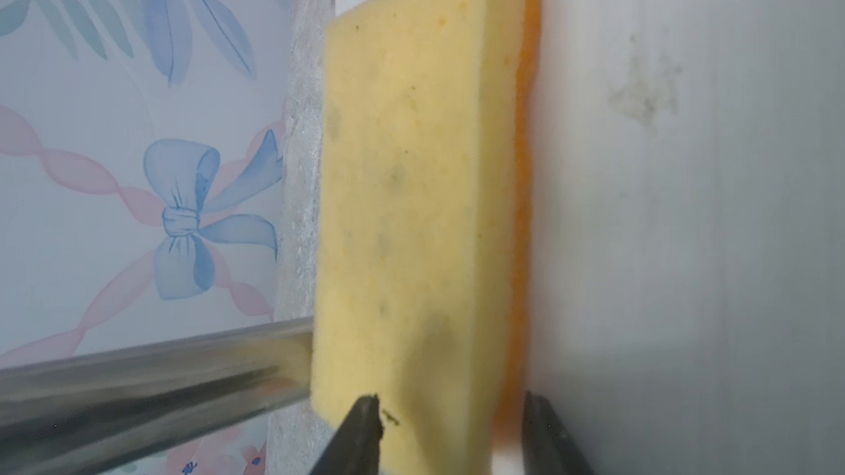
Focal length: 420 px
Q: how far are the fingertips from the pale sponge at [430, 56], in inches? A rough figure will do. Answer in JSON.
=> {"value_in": 3}
